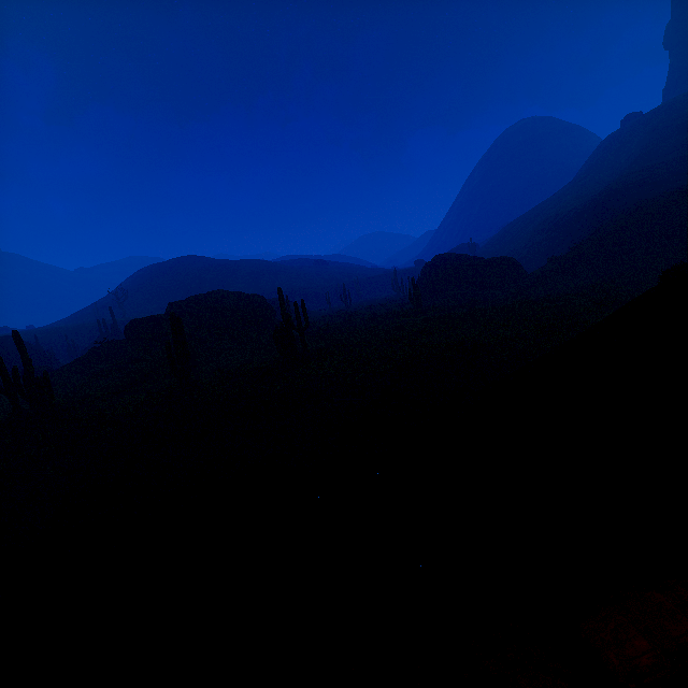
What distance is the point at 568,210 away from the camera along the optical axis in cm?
5256

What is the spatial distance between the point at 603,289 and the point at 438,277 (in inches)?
655

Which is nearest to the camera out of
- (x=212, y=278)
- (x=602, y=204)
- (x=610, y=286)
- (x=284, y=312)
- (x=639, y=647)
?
(x=639, y=647)

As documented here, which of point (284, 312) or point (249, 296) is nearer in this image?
point (284, 312)

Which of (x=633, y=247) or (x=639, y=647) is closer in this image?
(x=639, y=647)

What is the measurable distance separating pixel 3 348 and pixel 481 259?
54.1m

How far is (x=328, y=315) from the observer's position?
4406 centimetres

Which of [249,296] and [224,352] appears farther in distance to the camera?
[249,296]

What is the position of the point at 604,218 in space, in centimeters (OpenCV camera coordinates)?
(2733, -1313, 3606)

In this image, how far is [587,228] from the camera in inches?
1497

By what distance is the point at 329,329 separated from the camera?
2842 centimetres

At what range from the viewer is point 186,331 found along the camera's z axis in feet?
85.3

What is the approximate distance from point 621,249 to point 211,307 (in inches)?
1357

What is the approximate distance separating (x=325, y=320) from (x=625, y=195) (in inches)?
1452

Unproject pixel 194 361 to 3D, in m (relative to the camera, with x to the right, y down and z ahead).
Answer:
(-9.39, 1.11, 21.53)

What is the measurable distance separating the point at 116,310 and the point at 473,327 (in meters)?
77.6

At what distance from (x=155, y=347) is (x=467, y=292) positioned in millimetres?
28895

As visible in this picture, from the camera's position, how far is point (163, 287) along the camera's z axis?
78.6 metres

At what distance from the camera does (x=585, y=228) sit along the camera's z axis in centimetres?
3891

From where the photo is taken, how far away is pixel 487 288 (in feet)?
114

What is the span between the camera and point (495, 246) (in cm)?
7281

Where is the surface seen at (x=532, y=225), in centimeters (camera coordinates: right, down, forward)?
(3433, -2161, 6259)

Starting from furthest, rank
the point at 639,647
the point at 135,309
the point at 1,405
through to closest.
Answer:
the point at 135,309
the point at 1,405
the point at 639,647
